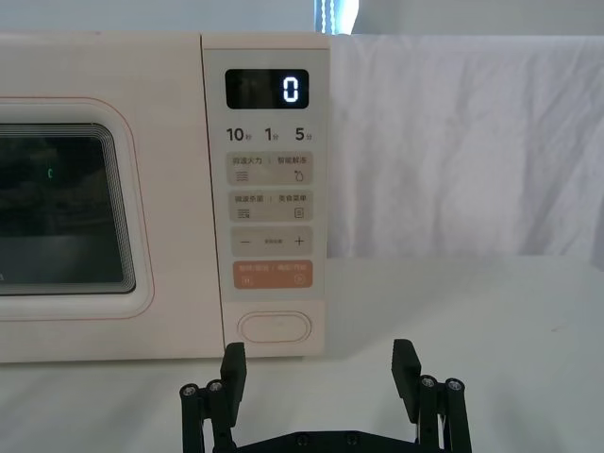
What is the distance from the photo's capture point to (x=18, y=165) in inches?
9.72

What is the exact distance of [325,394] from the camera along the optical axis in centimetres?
28.3

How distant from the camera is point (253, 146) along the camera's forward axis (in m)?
0.246

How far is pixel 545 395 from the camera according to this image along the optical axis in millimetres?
283

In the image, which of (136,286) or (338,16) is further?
(338,16)

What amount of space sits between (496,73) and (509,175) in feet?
0.510

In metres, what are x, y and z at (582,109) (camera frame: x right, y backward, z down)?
(0.422, -0.553, -0.180)

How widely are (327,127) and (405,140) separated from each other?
35.1cm

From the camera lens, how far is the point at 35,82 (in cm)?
22.7

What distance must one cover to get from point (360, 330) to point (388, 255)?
28.3 cm

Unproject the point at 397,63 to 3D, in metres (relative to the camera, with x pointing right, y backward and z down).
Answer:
(0.136, -0.522, -0.233)

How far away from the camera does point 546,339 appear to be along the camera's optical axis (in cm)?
34.9

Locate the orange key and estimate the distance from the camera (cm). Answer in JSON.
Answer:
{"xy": [275, 276], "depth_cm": 27.8}

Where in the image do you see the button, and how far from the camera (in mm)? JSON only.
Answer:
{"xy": [275, 327], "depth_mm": 292}

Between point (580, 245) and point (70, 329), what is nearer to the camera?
point (70, 329)

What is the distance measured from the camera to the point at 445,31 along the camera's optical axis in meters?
0.681

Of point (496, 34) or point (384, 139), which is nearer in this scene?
point (384, 139)

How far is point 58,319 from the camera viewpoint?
0.930ft

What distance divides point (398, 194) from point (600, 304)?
289 millimetres
